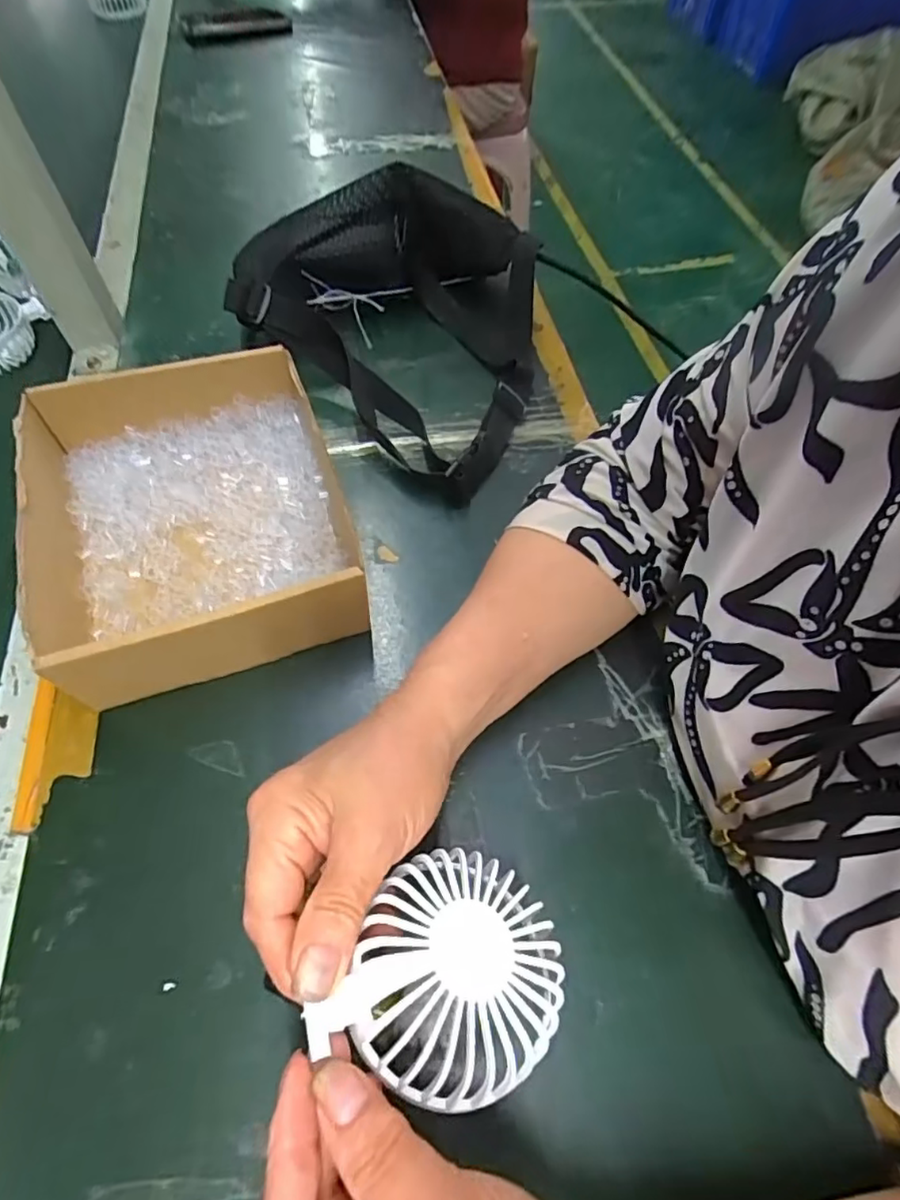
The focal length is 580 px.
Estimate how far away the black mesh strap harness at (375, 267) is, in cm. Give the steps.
Edge pixels: (244, 244), (499, 462)
Physical size ≈ 27.7 cm
Size in the image = √((499 − 244)² + (462 − 244)²) = 335 px
Depth = focal length × physical size / size in the image = 580 × 27.7 / 335 = 48.0 cm
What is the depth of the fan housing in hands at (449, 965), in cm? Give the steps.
Edge pixels: (515, 874), (381, 1085)
Physical size ≈ 9.6 cm
Size in the image = √((515 − 381)² + (1085 − 874)²) = 250 px
Depth = focal length × physical size / size in the image = 580 × 9.6 / 250 = 22.3 cm
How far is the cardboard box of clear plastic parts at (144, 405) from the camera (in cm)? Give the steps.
Edge pixels: (18, 609), (353, 524)
Physical size ≈ 22.4 cm
Size in the image = √((353 − 18)² + (609 − 524)²) = 346 px
Depth = focal length × physical size / size in the image = 580 × 22.4 / 346 = 37.5 cm
